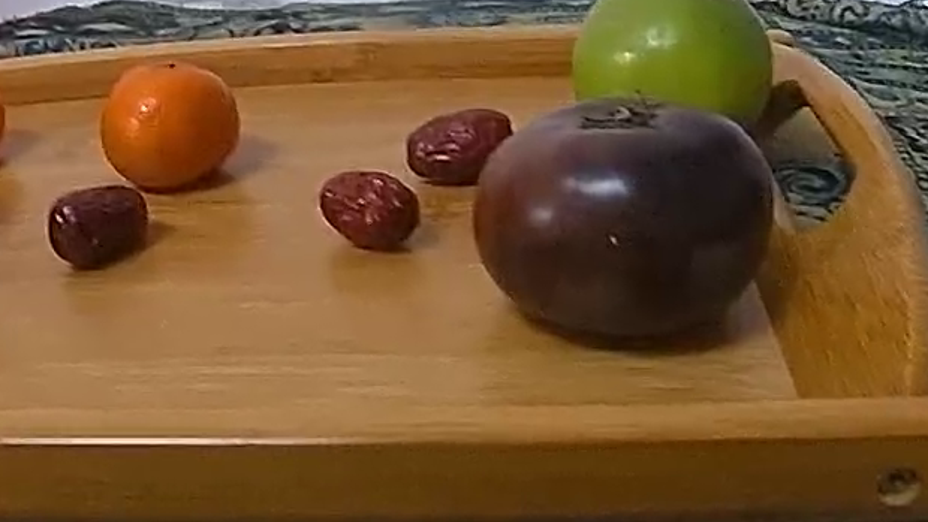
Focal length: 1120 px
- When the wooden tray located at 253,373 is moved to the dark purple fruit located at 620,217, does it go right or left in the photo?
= right
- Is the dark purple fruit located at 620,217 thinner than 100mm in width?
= yes
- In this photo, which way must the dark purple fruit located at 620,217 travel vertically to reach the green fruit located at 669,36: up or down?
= up
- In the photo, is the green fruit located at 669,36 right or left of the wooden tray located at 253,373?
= right
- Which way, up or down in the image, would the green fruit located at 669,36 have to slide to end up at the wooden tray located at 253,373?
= down
